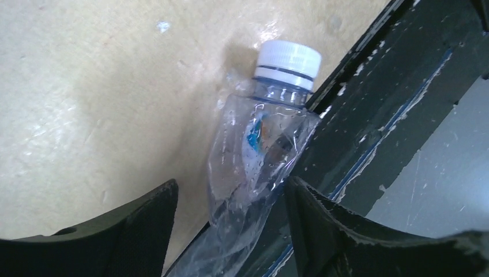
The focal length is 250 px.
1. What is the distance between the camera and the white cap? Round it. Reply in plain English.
Looking through the camera, the white cap is about 5 in away.
